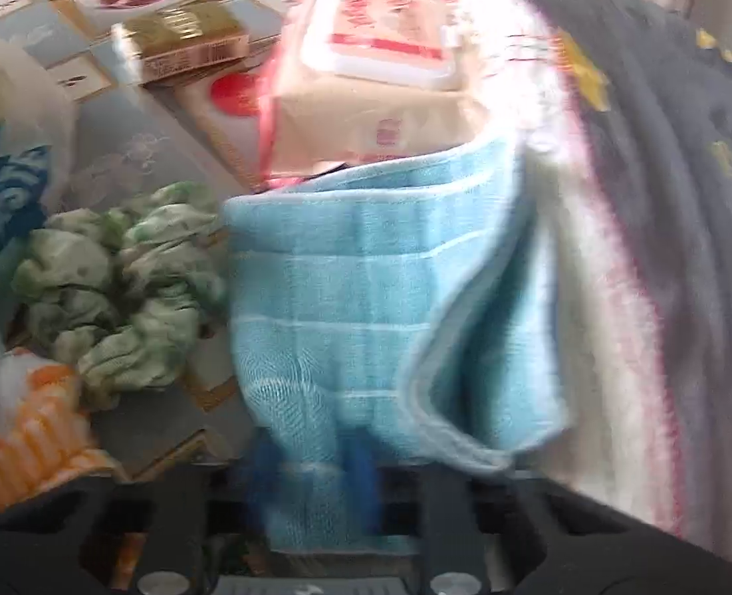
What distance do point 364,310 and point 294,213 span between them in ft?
0.166

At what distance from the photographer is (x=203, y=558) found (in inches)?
2.34

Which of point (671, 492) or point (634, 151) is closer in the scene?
point (671, 492)

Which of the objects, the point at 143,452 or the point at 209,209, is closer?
the point at 143,452

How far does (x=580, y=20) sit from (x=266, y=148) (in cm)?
25.6

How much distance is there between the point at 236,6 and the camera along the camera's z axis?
0.342 m

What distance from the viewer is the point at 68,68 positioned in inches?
10.61

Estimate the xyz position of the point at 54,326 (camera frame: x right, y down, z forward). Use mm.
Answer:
(-105, 9, 145)

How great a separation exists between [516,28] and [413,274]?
156 mm

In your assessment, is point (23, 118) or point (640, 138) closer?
point (23, 118)

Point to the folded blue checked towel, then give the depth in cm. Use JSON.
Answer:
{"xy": [369, 317], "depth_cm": 18.4}

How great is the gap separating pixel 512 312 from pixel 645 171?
0.139 m

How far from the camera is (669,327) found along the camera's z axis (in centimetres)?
15.7

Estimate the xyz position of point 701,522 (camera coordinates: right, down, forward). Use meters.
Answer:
(0.109, 0.068, 0.119)

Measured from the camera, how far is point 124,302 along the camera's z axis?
0.533ft

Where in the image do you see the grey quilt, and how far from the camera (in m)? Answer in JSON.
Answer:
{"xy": [702, 217], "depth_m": 0.220}

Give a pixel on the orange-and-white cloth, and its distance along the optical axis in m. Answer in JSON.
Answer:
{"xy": [17, 410], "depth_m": 0.121}

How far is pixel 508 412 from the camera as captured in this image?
0.414 feet

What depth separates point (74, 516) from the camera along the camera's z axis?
0.065 meters

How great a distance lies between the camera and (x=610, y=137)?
20.5cm
